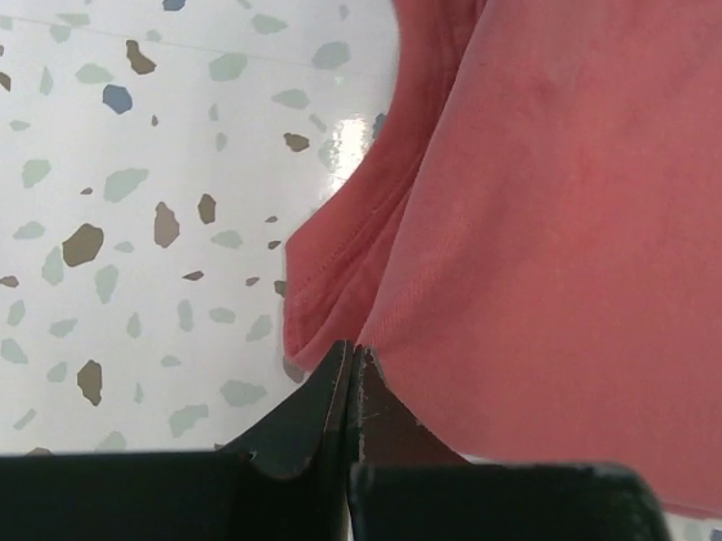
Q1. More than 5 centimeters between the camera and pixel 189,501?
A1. nope

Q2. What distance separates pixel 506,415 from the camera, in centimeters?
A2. 21

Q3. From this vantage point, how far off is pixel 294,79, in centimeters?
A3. 24

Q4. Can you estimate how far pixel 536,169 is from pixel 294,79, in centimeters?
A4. 12

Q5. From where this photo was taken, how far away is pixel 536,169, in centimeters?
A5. 21

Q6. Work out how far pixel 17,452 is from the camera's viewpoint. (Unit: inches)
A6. 9

